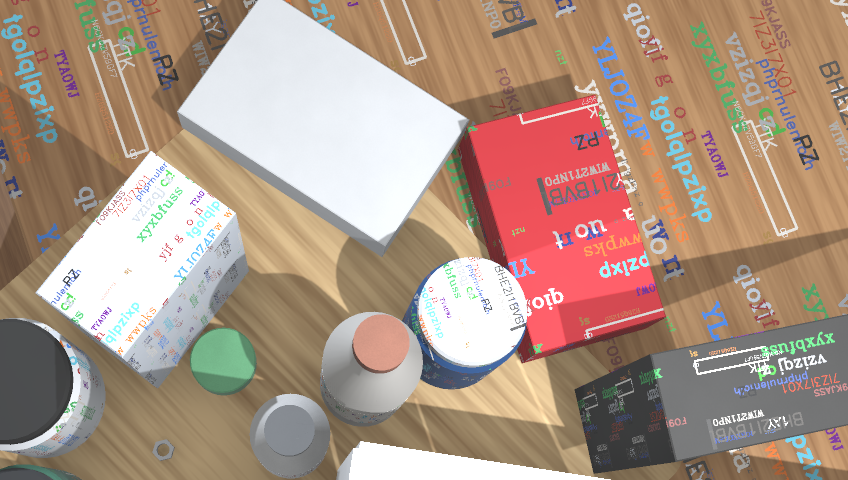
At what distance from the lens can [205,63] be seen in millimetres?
987

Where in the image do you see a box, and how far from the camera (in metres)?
(150, 269), 0.764 metres

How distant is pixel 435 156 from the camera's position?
0.945 meters

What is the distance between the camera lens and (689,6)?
3.373ft

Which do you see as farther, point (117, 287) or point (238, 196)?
point (238, 196)

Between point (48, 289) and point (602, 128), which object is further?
point (602, 128)

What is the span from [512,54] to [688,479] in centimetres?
33.1

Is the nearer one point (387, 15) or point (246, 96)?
point (246, 96)

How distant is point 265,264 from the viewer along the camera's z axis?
3.154ft

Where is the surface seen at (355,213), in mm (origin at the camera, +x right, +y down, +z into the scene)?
(-47, -18, 932)

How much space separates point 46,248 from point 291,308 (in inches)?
6.89

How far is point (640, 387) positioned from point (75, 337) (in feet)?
1.299

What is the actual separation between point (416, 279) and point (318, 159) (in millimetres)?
111

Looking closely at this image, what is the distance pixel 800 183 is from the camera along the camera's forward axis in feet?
3.307

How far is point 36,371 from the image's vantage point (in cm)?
80.4

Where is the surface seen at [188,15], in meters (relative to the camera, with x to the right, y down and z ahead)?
(-0.171, -0.163, 0.993)

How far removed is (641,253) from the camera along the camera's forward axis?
92.4 cm

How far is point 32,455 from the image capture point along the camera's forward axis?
0.879m
